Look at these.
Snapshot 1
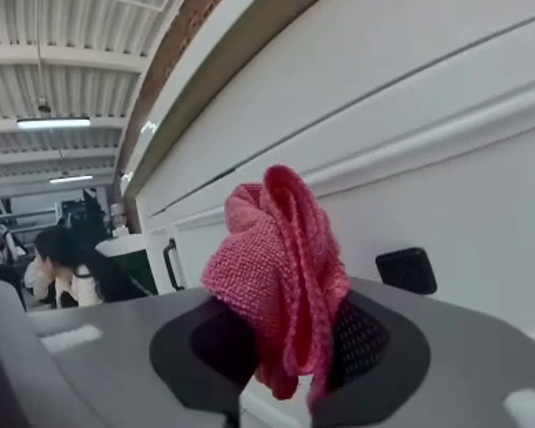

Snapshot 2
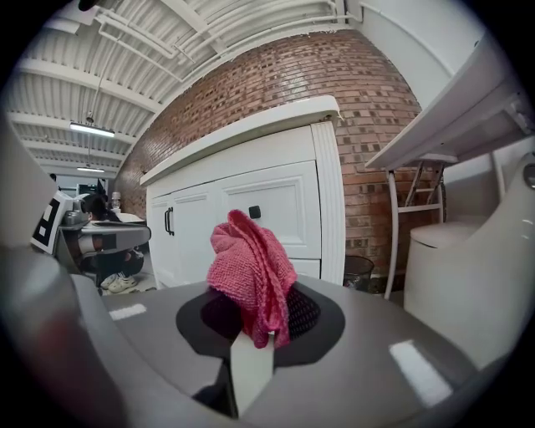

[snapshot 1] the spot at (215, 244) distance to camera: 29.2 centimeters.
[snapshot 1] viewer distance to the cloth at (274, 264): 7.9 centimeters.
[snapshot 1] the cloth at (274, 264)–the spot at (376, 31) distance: 14.3 centimeters.
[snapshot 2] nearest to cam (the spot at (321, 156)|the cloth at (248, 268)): The cloth at (248, 268).
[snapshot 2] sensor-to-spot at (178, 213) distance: 45.6 centimeters.
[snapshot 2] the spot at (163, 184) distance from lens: 51.2 centimeters.
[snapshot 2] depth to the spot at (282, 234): 29.7 centimeters.
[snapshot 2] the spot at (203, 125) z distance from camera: 103.7 centimeters.
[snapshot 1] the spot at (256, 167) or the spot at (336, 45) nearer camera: The spot at (336, 45).
